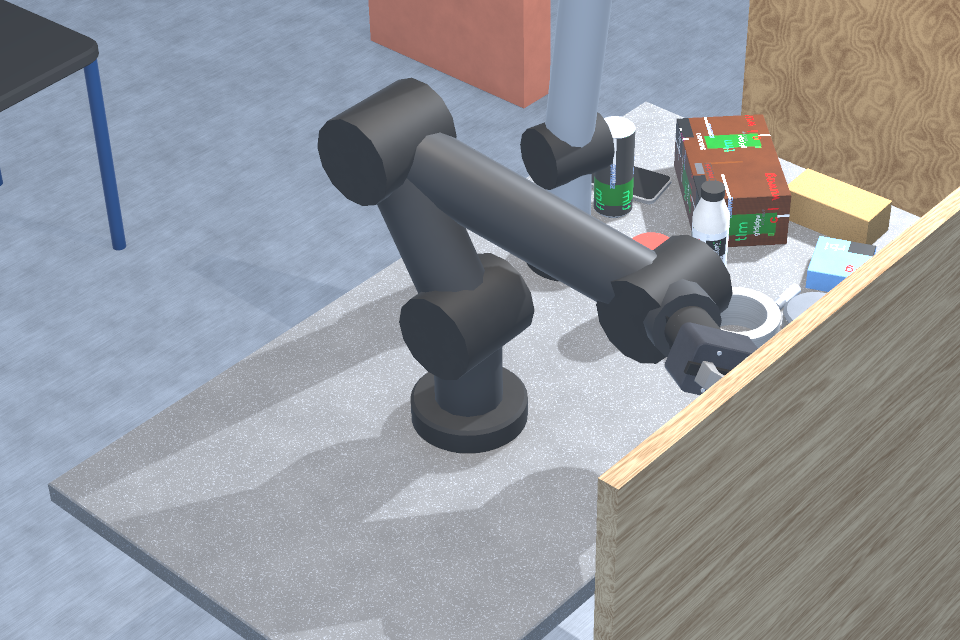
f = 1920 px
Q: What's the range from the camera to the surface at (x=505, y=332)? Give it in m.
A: 2.17
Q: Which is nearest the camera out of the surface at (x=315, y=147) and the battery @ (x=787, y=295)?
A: battery @ (x=787, y=295)
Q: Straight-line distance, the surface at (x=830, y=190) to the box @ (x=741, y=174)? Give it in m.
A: 0.13
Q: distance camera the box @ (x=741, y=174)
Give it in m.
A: 2.55
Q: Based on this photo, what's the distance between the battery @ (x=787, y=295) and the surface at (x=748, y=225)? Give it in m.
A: 0.13
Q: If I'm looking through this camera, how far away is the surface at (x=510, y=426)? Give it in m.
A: 2.23
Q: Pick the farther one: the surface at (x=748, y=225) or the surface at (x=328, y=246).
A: surface at (x=328, y=246)
